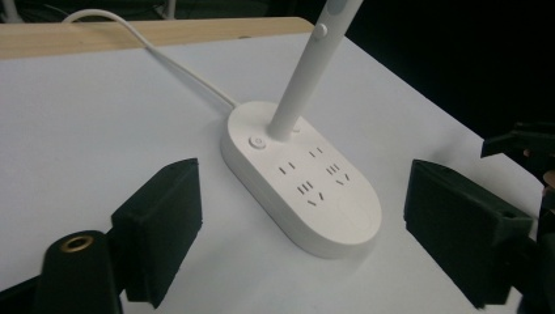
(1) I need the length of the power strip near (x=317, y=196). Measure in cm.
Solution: approximately 17.0 cm
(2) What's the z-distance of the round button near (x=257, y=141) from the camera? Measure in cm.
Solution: approximately 26.2 cm
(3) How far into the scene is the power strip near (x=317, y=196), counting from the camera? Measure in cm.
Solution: approximately 24.6 cm
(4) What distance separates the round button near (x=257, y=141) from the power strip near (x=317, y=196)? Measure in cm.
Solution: approximately 7.4 cm
